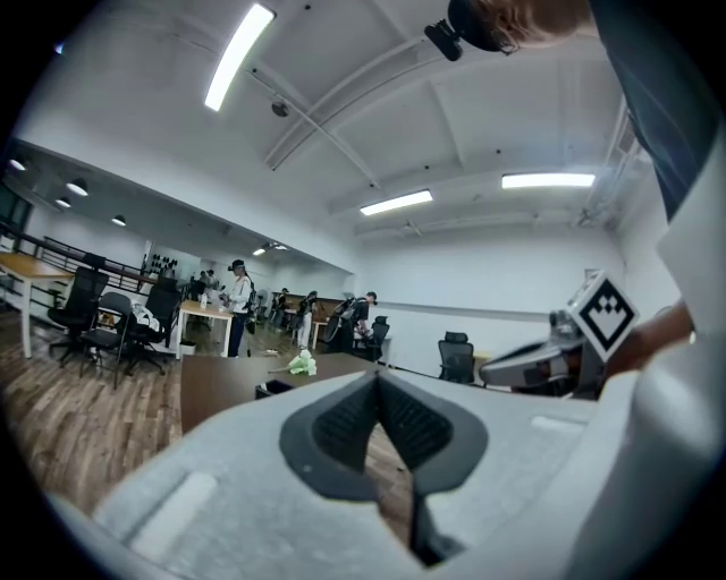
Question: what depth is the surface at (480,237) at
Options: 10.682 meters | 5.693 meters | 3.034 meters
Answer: 3.034 meters

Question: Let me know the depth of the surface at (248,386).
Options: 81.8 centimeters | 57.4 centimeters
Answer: 57.4 centimeters

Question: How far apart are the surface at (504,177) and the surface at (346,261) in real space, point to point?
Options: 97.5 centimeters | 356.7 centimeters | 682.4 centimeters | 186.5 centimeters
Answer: 356.7 centimeters

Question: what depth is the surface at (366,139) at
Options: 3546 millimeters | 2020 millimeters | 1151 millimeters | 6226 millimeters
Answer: 2020 millimeters

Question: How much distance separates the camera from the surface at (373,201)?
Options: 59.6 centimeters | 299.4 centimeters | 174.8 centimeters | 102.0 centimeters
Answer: 299.4 centimeters

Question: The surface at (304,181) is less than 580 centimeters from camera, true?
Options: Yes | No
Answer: Yes

